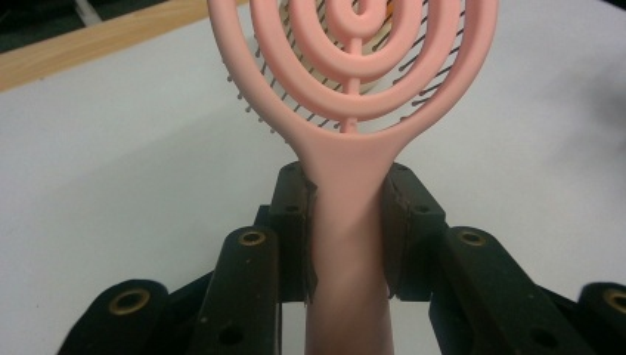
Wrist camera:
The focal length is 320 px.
how far away is the point at 542,93 from the cream ringed holder located at 304,64
Give it in centimeters. No need to be exact. Tell me briefly. Answer: Estimated: 33 cm.
Compare the point at 569,253 with the point at 369,194: which one is closer to the camera? Answer in a sentence. Answer: The closer one is the point at 369,194.
Depth to the pink brush located at 347,111, please. Give it in centimeters. No need to be exact. Tell me briefly. Answer: 7 cm.
The cream ringed holder located at 304,64 is how far from the camera, in centimeters? No need to be exact. Tell me briefly. Answer: Depth: 8 cm.
How far away does the point at 53,150 sit from the point where this was shot, in centimeters? No need to be exact. Answer in a sentence. Answer: It's about 25 cm away.
Guess how far the point at 567,215 is from the lens. Give it in centimeters. No need to be exact. Tell me briefly. Answer: Depth: 24 cm.
What's the camera depth reading for the point at 542,93, in centimeters? No need to be exact. Answer in a sentence. Answer: It's about 31 cm away.
How far from the camera would you say the point at 25,49 is, in centimeters? No need to be exact. Tell me briefly. Answer: Around 34 cm.
